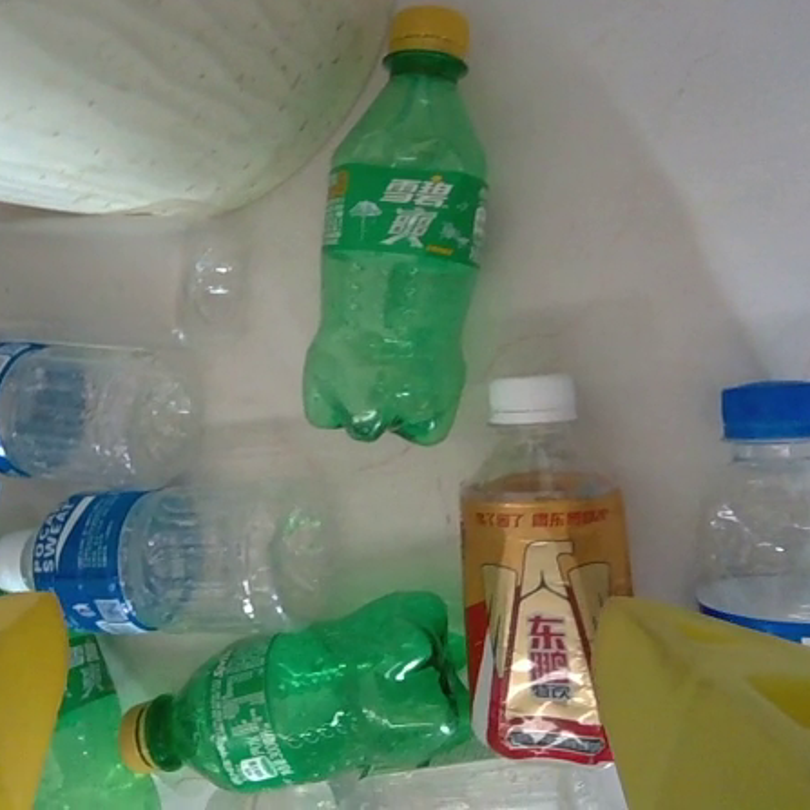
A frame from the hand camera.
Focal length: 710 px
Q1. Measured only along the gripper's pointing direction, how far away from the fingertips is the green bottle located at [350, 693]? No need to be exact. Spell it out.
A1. One hundred eighteen millimetres.

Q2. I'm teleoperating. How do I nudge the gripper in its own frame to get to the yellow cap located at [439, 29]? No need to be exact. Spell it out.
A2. Right by forty millimetres; up by sixty-nine millimetres; forward by two hundred nineteen millimetres.

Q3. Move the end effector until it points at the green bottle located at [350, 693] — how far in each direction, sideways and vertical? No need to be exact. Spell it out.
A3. Right by nine millimetres; down by one hundred fifty-seven millimetres.

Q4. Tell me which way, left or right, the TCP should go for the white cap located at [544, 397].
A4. Right.

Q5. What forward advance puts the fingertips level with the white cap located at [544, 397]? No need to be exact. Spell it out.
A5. One hundred fifty millimetres.

